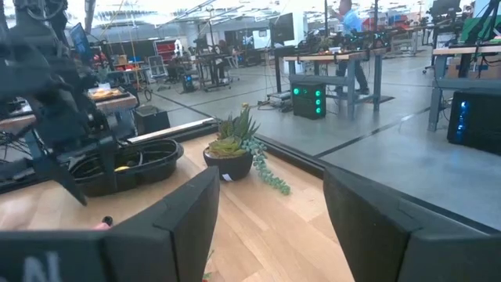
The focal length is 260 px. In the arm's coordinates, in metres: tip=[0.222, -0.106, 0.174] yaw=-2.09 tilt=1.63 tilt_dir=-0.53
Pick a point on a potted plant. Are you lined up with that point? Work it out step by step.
Potted plant: at (233, 153)
Where the gripper would land if it went straight down: below the image
Error right in the image ≈ -0.058 m
Error up in the image ≈ 0.355 m
Image right, in the arm's axes = (cos(yaw), sin(yaw)) = (cos(-2.09), sin(-2.09)) = (-0.496, -0.868)
Image up, in the arm's axes = (-sin(yaw), cos(yaw)) = (0.868, -0.496)
Move = error right * image right + error up * image up = -0.058 * (-0.496, -0.868) + 0.355 * (0.868, -0.496) = (0.337, -0.126) m
Target = tip + move = (0.222, -0.106) + (0.337, -0.126) = (0.559, -0.232) m
Length of the move = sqrt(0.337^2 + (-0.126)^2) = 0.360 m
Lined up (within 0.02 m)? 0.360 >= 0.02, so no
